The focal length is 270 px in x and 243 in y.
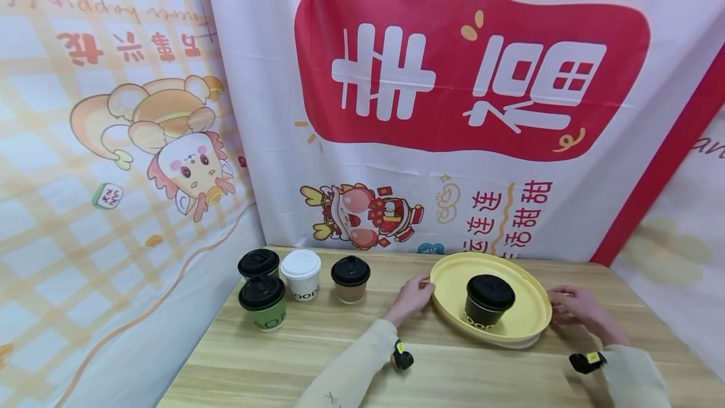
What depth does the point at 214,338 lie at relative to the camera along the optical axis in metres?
0.566

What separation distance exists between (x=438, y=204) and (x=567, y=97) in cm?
37.1

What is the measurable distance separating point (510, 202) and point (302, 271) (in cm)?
54.3

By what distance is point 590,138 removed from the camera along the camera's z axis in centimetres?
58.0

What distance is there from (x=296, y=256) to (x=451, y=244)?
46.5 centimetres

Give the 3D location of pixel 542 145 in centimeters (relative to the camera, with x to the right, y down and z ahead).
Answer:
(38.8, -14.4, 60.5)

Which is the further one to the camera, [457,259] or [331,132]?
[457,259]

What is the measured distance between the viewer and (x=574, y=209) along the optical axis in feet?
2.237

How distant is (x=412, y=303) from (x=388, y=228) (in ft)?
0.917

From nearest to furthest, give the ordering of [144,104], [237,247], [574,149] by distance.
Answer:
[144,104] → [574,149] → [237,247]

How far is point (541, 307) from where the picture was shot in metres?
0.615

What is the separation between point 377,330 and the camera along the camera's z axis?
500mm

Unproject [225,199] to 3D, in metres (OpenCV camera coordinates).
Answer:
(-0.345, -0.011, 0.661)

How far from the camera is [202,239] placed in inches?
23.81

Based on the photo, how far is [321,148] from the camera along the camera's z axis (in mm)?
665

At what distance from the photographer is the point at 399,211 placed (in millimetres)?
750

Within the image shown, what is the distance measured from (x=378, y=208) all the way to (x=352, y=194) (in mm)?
85

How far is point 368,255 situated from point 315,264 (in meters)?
0.232

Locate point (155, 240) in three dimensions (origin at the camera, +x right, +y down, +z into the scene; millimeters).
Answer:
(-380, 74, 486)

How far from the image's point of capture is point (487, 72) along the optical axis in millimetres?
554

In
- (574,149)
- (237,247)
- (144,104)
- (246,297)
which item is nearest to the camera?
(144,104)

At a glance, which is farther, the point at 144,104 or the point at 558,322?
the point at 558,322

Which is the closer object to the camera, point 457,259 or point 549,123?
point 549,123
